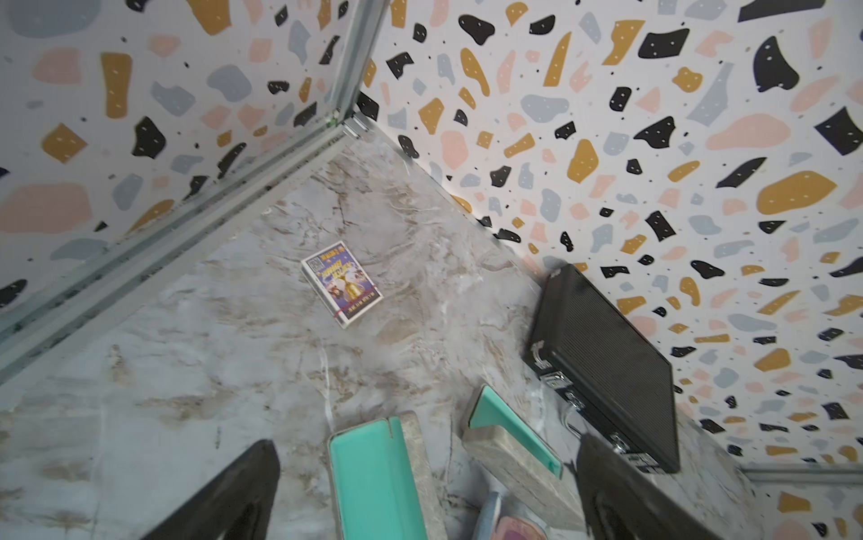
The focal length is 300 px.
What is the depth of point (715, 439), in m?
0.710
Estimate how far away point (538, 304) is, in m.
0.562
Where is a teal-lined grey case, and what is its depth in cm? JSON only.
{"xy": [378, 478], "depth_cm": 31.2}
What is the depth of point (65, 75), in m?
0.207
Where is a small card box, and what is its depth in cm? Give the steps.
Pixel: (342, 282)
Edges: (319, 252), (363, 313)
Size in the image = sqrt((363 - 319)^2 + (313 - 252)^2) = 75 px
Physical size: about 8.7 cm
Depth = focal length * physical size / size in the image = 300 * 8.7 / 75 = 34.8 cm
